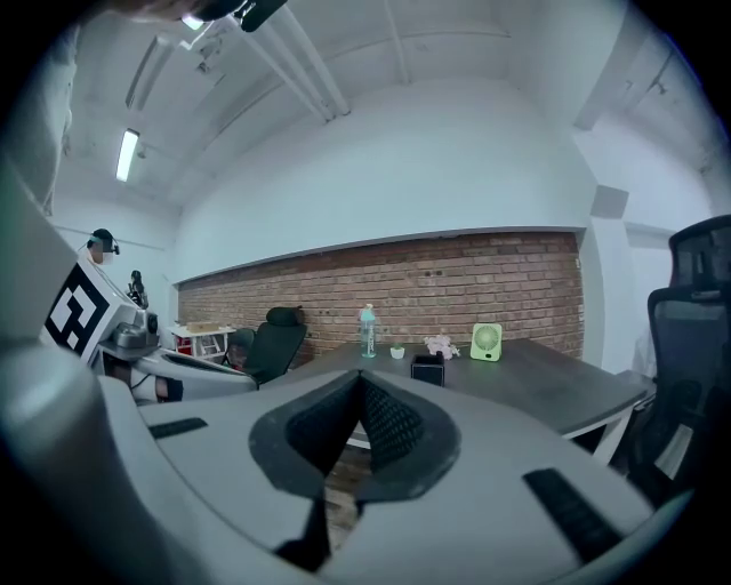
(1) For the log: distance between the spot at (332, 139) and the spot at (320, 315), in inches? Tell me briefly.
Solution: ~60.3 in
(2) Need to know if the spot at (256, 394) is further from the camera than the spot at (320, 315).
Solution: No
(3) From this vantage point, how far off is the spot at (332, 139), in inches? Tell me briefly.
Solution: Somewhere near 48.9 in.
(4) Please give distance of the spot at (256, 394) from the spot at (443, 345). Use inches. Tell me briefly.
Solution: Around 32.9 in, point to point.
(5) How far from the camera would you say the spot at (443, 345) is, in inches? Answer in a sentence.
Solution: Its depth is about 29.4 in.
